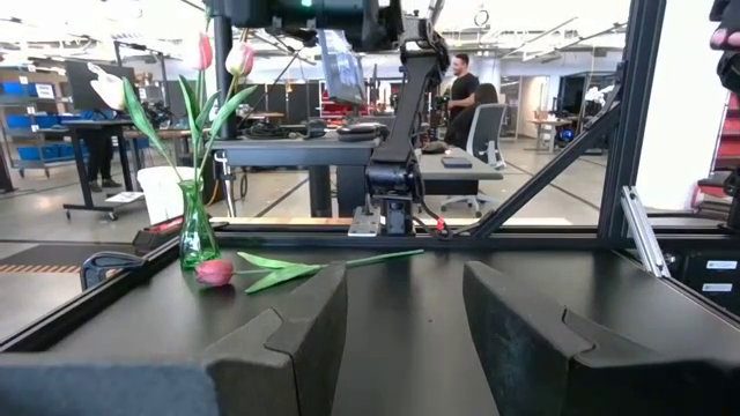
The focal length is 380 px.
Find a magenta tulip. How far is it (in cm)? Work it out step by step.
Pixel: (214, 270)
Endpoints: (197, 272), (232, 272)
Size in the image = 232 - 197 = 35 px
Actual size ≈ 4.5 cm
Depth = focal length * actual size / size in the image = 380 * 4.5 / 35 = 48.9 cm
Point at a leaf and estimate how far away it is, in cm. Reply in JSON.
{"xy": [289, 273], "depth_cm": 51.3}
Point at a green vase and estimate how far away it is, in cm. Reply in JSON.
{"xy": [199, 247], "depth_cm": 55.9}
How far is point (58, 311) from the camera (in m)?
0.414
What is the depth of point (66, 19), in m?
4.414
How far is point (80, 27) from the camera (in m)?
4.465
